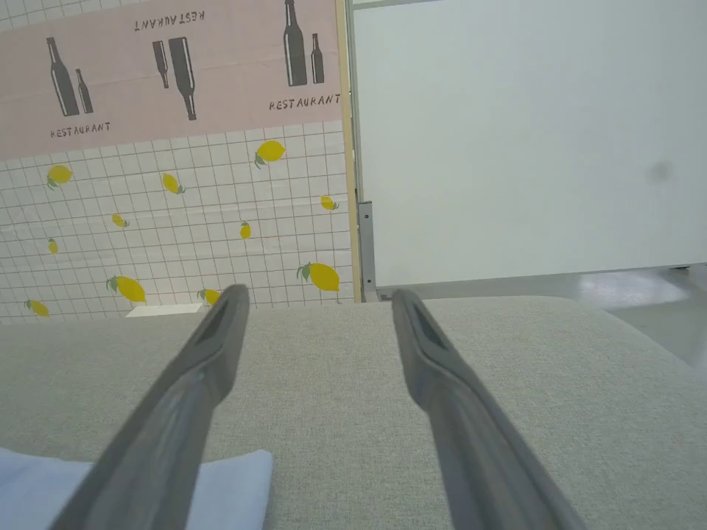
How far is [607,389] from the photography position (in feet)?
1.14

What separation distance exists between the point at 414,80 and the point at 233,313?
1.07 metres

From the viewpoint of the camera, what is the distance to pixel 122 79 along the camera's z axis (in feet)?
2.72

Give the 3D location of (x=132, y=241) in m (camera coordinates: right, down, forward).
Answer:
(-0.636, -0.069, 0.977)

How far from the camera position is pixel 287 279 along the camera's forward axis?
1039 millimetres

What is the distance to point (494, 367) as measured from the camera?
37.5 cm

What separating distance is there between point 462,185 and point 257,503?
3.424 ft

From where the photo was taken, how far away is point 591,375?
36.4 centimetres

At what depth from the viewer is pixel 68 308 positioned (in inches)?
41.26

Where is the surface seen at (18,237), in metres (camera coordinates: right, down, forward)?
(-0.998, -0.083, 0.954)

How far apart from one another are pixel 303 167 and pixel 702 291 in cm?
131.7

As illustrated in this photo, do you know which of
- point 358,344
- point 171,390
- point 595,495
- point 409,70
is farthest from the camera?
point 409,70

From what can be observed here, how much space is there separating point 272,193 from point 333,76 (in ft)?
1.06

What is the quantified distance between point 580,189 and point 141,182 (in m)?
1.26

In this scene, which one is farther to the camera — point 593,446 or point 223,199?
point 223,199

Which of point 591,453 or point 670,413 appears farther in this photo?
point 670,413

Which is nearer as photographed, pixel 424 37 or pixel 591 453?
pixel 591 453

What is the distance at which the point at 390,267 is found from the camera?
1.21m

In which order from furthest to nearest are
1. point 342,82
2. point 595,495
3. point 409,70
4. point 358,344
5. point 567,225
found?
point 567,225 → point 409,70 → point 342,82 → point 358,344 → point 595,495

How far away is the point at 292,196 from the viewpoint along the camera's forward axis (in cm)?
95.5

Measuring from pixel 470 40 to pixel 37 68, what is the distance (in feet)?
3.67

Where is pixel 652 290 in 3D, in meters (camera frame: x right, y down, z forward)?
(0.968, 0.082, 1.282)

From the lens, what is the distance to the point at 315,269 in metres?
1.03
